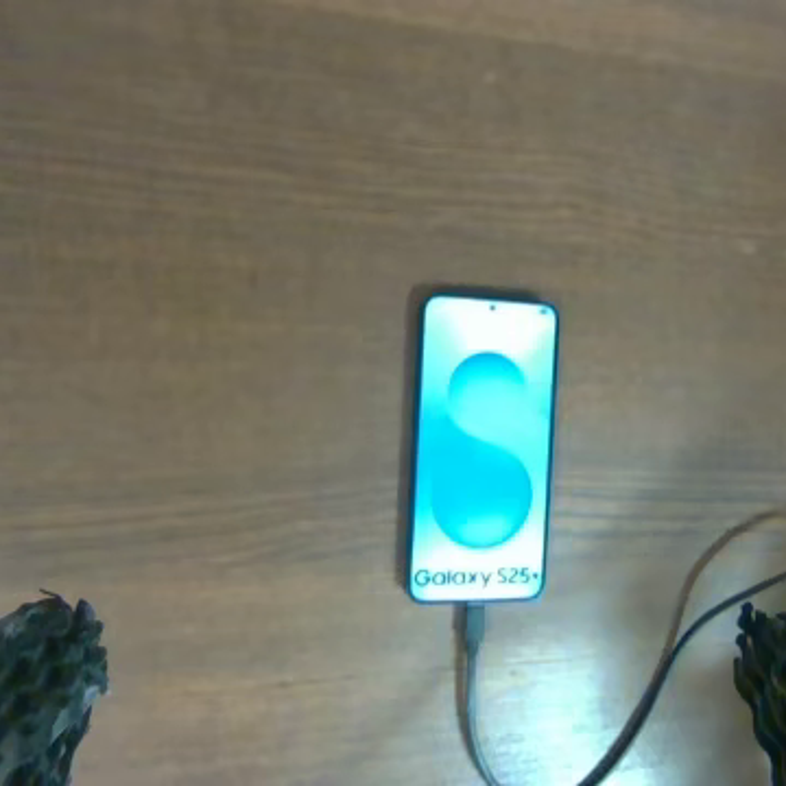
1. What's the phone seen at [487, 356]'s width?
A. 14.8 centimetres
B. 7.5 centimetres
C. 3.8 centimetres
B
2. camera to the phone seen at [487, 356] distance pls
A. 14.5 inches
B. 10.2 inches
A
